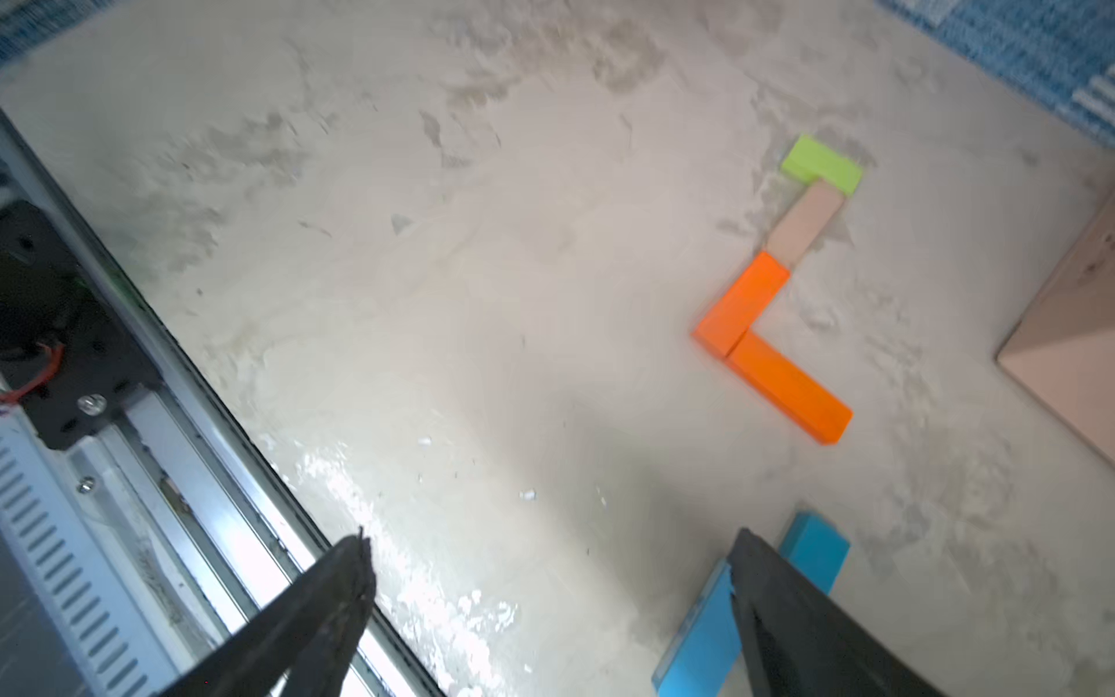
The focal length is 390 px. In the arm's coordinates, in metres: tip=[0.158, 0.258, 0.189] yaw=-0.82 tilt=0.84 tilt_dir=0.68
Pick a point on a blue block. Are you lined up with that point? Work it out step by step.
Blue block: at (815, 548)
Where the gripper would land, going straight down: (532, 532)
Gap right in the image: about 0.183 m
Gap up in the image: about -0.006 m
Image right, in the arm's axes = (cos(yaw), sin(yaw)) = (cos(-0.82), sin(-0.82)) = (0.682, -0.731)
Image up, in the arm's axes = (-sin(yaw), cos(yaw)) = (0.731, 0.682)
Move = gap right * image right + gap up * image up = 0.183 * (0.682, -0.731) + (-0.006) * (0.731, 0.682) = (0.120, -0.138) m
Target = tip + move = (0.158, 0.258) + (0.120, -0.138) = (0.278, 0.120) m
Distance to move = sqrt(0.120^2 + (-0.138)^2) = 0.183 m
Lined up (within 0.02 m)? 0.183 >= 0.02, so no
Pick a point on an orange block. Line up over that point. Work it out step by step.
Orange block: at (819, 412)
Where the gripper would land, going straight down: (532, 532)
Gap right in the image: about 0.203 m
Gap up in the image: about 0.076 m
Image right, in the arm's axes = (cos(yaw), sin(yaw)) = (cos(-0.82), sin(-0.82)) = (0.682, -0.731)
Image up, in the arm's axes = (-sin(yaw), cos(yaw)) = (0.731, 0.682)
Move = gap right * image right + gap up * image up = 0.203 * (0.682, -0.731) + 0.076 * (0.731, 0.682) = (0.194, -0.097) m
Target = tip + move = (0.158, 0.258) + (0.194, -0.097) = (0.352, 0.161) m
Distance to move = sqrt(0.194^2 + (-0.097)^2) = 0.217 m
Lined up before the move (within 0.02 m)? 0.217 >= 0.02, so no
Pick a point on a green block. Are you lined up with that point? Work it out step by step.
Green block: at (810, 163)
Where the gripper would land, going straight down: (532, 532)
Gap right in the image: about 0.236 m
Gap up in the image: about 0.281 m
Image right, in the arm's axes = (cos(yaw), sin(yaw)) = (cos(-0.82), sin(-0.82)) = (0.682, -0.731)
Image up, in the arm's axes = (-sin(yaw), cos(yaw)) = (0.731, 0.682)
Move = gap right * image right + gap up * image up = 0.236 * (0.682, -0.731) + 0.281 * (0.731, 0.682) = (0.366, 0.019) m
Target = tip + move = (0.158, 0.258) + (0.366, 0.019) = (0.524, 0.277) m
Distance to move = sqrt(0.366^2 + 0.019^2) = 0.366 m
Lined up (within 0.02 m)? 0.366 >= 0.02, so no
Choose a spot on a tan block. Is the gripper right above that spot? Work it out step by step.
Tan block: at (819, 204)
Where the gripper would land, going straight down: (532, 532)
Gap right in the image: about 0.236 m
Gap up in the image: about 0.241 m
Image right, in the arm's axes = (cos(yaw), sin(yaw)) = (cos(-0.82), sin(-0.82)) = (0.682, -0.731)
Image up, in the arm's axes = (-sin(yaw), cos(yaw)) = (0.731, 0.682)
Move = gap right * image right + gap up * image up = 0.236 * (0.682, -0.731) + 0.241 * (0.731, 0.682) = (0.337, -0.008) m
Target = tip + move = (0.158, 0.258) + (0.337, -0.008) = (0.495, 0.250) m
Distance to move = sqrt(0.337^2 + (-0.008)^2) = 0.337 m
Lined up (within 0.02 m)? 0.337 >= 0.02, so no
